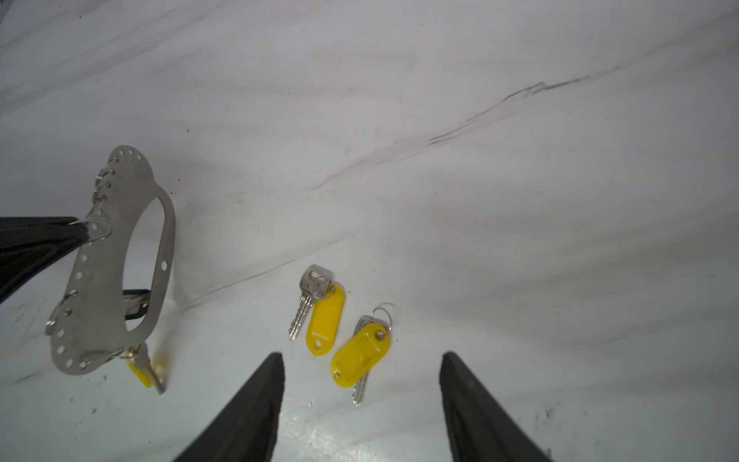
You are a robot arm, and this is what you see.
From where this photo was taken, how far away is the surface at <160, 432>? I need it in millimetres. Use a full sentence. The surface at <160, 432> lies at roughly 206 millimetres from the camera.
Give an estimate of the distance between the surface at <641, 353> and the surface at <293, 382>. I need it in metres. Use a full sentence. distance from the surface at <641, 353> to the surface at <293, 382> is roughly 0.220 metres
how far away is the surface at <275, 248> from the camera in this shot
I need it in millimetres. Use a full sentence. The surface at <275, 248> lies at roughly 221 millimetres from the camera.
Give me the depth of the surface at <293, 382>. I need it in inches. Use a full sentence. From the lens, the surface at <293, 382> is about 7.5 inches away.
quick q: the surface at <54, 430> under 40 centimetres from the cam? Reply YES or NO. YES
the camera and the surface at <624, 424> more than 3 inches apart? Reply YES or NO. YES
